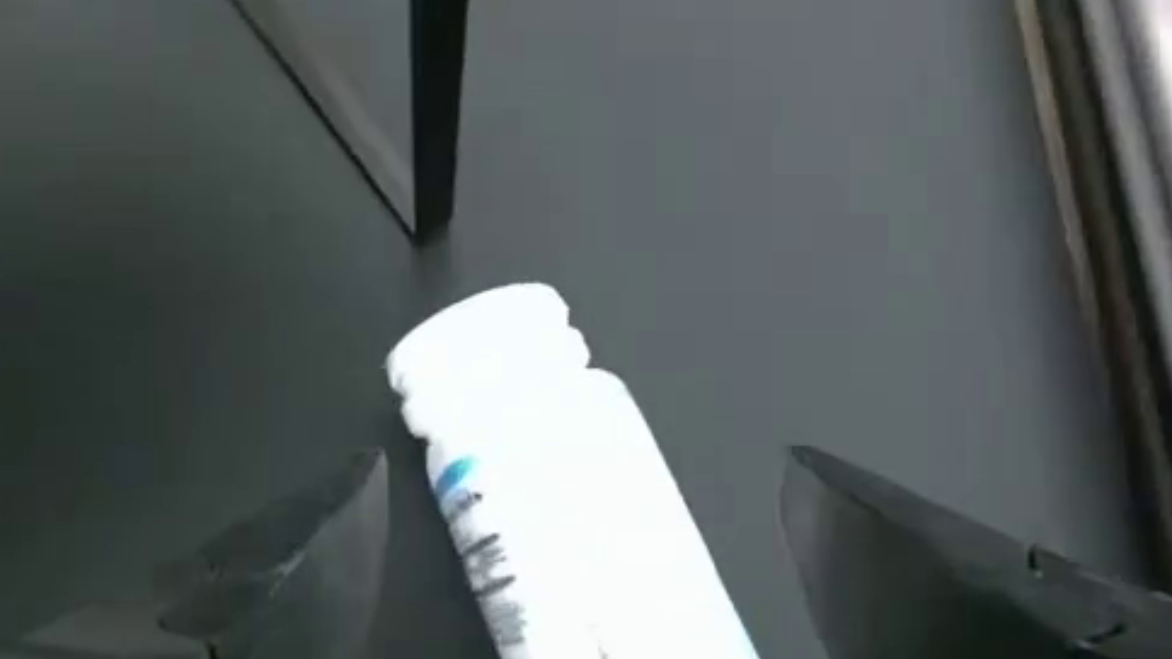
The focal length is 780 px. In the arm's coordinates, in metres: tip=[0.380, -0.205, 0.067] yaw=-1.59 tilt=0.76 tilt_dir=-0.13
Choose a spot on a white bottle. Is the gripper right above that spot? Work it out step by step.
White bottle: at (560, 539)
Where the gripper would land: (560, 497)
Offset right in the picture ≈ 0.000 m
Offset up in the picture ≈ -0.007 m
Picture right, in the arm's axes = (cos(yaw), sin(yaw)) = (cos(-1.59), sin(-1.59)) = (-0.019, -1.000)
Picture up, in the arm's axes = (-sin(yaw), cos(yaw)) = (1.000, -0.019)
Move = offset right * picture right + offset up * picture up = 0.000 * (-0.019, -1.000) + (-0.007) * (1.000, -0.019) = (-0.007, 0.000) m
Goal = tip + move = (0.380, -0.205) + (-0.007, 0.000) = (0.373, -0.205) m
Length of the move = sqrt((-0.007)^2 + 0.000^2) = 0.007 m
Lined up (within 0.02 m)? 0.007 < 0.02, so yes
